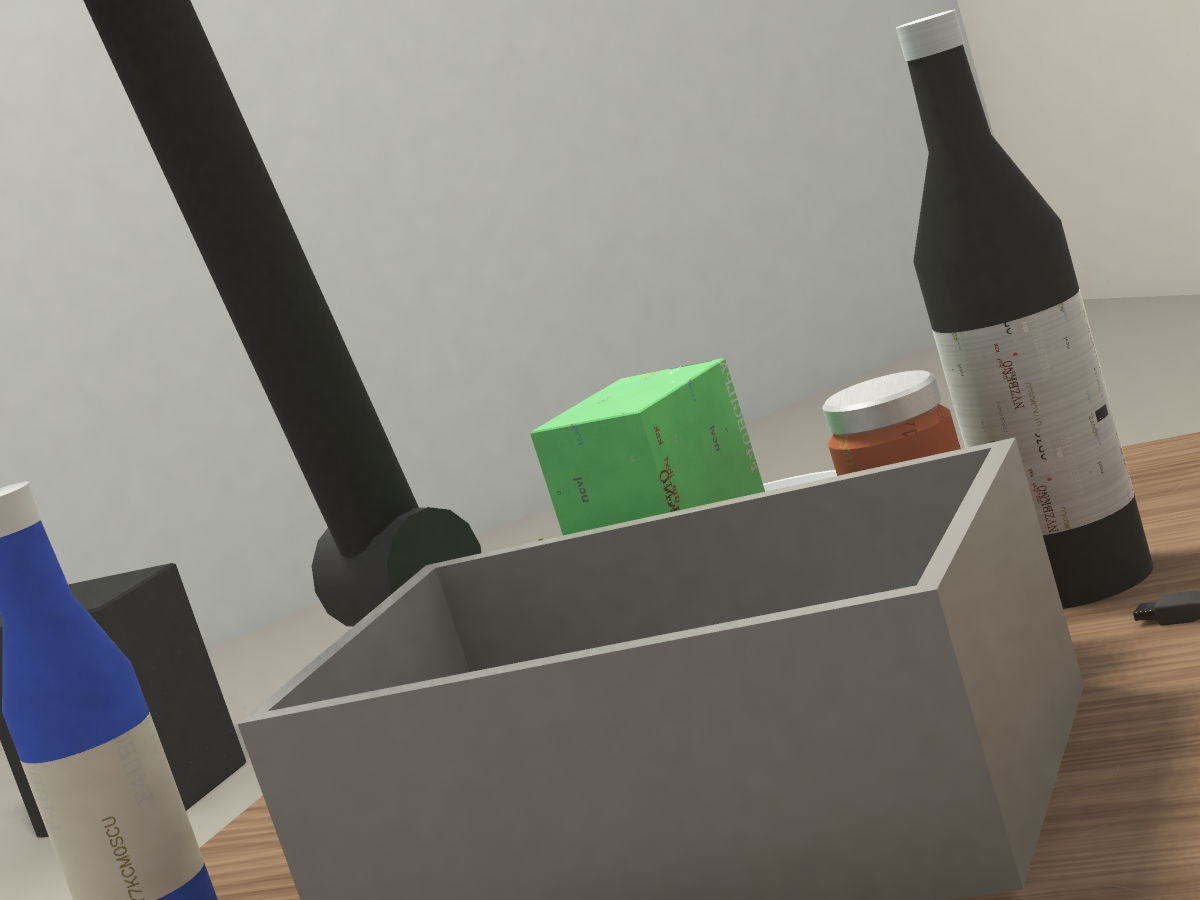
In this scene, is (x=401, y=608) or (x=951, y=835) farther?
(x=401, y=608)

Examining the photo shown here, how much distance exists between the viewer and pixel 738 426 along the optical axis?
1.10m

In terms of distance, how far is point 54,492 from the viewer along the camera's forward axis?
14.007 feet

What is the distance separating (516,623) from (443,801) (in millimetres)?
195

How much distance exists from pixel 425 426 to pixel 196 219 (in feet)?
11.47

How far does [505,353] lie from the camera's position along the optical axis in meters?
4.70

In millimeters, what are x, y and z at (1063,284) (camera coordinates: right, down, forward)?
(229, -82, 1068)

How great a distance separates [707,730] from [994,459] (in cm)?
19.8

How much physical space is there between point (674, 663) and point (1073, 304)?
14.21 inches

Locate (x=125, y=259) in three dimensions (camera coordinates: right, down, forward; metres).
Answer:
(-0.947, -0.380, 4.317)

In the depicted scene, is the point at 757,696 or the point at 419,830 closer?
the point at 757,696

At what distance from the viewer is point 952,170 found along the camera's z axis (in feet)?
3.50

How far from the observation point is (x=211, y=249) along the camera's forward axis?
1130mm

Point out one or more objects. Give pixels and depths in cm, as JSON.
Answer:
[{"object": "bottle", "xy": [1017, 327], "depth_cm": 106.1}]

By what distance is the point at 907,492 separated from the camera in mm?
973

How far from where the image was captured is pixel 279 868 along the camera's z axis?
3.526 feet

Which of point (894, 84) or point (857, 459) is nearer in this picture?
point (857, 459)

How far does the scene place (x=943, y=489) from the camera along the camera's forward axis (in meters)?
0.97
